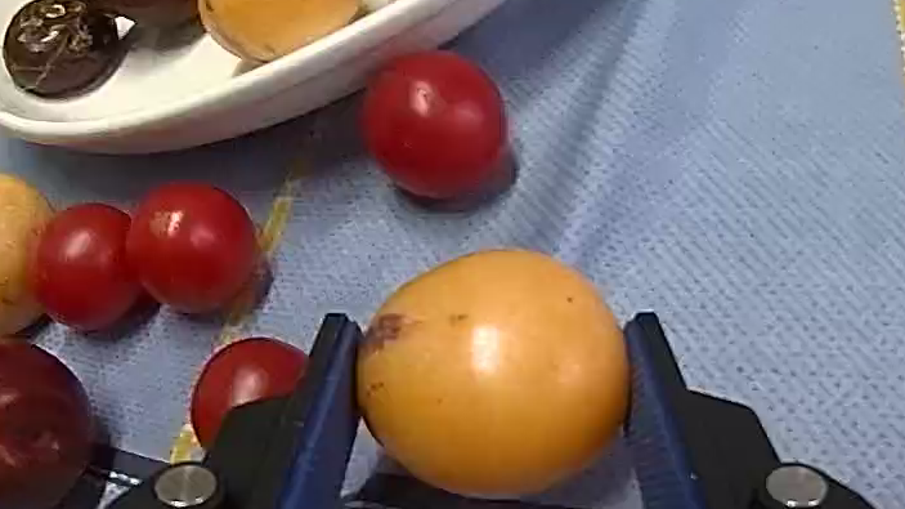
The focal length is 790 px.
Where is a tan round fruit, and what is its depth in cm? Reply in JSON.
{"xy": [496, 365], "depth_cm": 10.6}
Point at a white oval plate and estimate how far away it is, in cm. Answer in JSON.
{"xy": [202, 103], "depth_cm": 16.6}
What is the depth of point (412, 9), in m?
0.17
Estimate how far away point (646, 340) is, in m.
0.11
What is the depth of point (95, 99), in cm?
23.4
